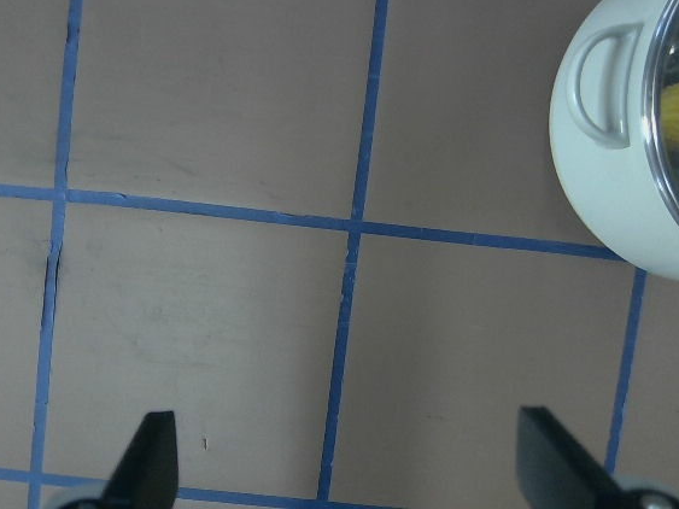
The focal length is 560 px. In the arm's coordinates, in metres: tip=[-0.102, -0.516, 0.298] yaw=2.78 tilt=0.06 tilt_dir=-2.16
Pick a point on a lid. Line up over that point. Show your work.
Lid: at (663, 68)
Going straight down, the gripper lands at: (310, 273)
Gap right in the image: about 0.196 m
Gap up in the image: about 0.134 m
Image right, in the arm's axes = (cos(yaw), sin(yaw)) = (cos(2.78), sin(2.78)) = (-0.935, 0.354)
Image up, in the arm's axes = (-sin(yaw), cos(yaw)) = (-0.354, -0.935)
Move = gap right * image right + gap up * image up = 0.196 * (-0.935, 0.354) + 0.134 * (-0.354, -0.935) = (-0.231, -0.056) m
New position = tip + move = (-0.102, -0.516) + (-0.231, -0.056) = (-0.333, -0.572) m
Distance to move = sqrt((-0.231)^2 + (-0.056)^2) = 0.238 m
Lined up already (within 0.02 m)? 0.238 >= 0.02, so no
